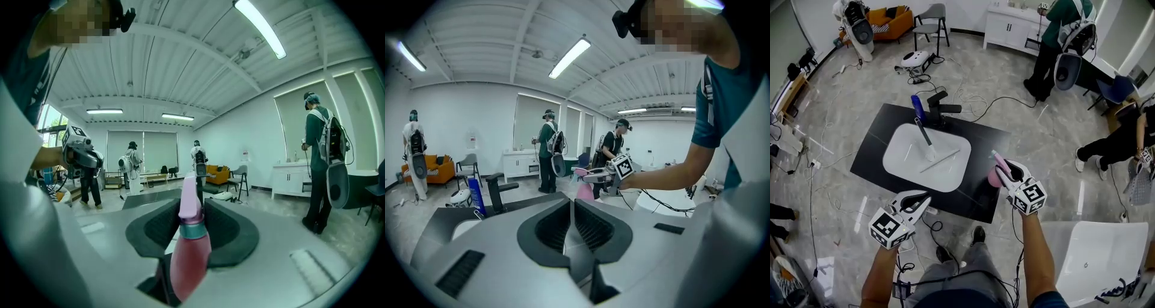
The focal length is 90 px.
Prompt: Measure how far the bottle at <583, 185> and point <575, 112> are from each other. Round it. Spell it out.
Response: Four hundred five centimetres.

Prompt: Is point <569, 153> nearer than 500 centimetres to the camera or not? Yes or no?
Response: Yes.

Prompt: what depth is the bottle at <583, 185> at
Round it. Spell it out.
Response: Thirty-eight centimetres.

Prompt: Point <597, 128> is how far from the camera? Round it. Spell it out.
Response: Four hundred eighty-one centimetres.

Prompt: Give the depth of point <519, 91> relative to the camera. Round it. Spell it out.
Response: Two hundred thirty-six centimetres.

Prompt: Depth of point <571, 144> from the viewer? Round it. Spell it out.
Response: Four hundred five centimetres.

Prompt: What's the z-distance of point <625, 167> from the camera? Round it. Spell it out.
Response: Thirty-two centimetres.

